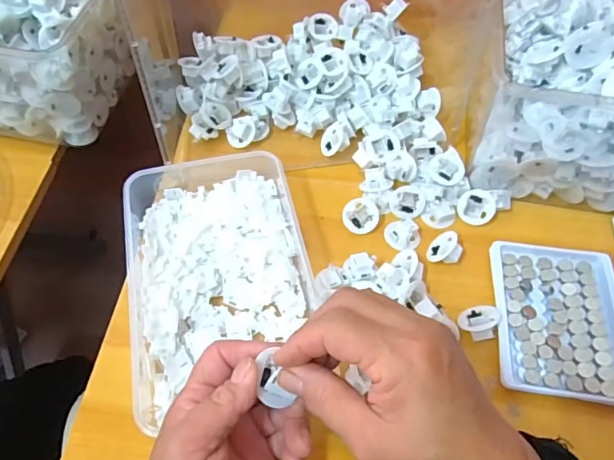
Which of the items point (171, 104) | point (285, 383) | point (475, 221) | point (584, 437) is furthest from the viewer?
point (171, 104)

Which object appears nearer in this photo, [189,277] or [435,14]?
[189,277]

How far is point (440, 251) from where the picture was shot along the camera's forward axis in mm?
437

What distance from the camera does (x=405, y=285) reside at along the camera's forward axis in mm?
411

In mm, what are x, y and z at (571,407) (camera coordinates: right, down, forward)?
(203, 138, 384)

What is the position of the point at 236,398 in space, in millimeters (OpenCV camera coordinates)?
(-38, 89, 250)

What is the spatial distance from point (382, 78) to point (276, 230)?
0.686 feet

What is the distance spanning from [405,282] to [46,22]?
37.7 centimetres

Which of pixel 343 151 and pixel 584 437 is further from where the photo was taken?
pixel 343 151

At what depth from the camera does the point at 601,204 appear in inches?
18.88

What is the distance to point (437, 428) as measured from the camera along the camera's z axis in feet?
0.69

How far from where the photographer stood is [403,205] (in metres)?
0.47

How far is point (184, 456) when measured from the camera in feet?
0.75

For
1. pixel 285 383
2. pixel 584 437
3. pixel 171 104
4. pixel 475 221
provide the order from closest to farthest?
pixel 285 383
pixel 584 437
pixel 475 221
pixel 171 104

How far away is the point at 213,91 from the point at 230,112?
1.24 inches

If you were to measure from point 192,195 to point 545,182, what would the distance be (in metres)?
0.33

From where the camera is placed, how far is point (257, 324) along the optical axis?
397 mm

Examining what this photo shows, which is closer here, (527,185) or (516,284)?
(516,284)

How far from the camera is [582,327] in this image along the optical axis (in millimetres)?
395

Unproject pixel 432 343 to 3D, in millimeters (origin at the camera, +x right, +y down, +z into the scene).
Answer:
(56, 51, 221)

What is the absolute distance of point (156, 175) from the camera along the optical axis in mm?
450

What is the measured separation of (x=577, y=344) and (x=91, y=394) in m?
0.38

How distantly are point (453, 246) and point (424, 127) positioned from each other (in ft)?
0.45
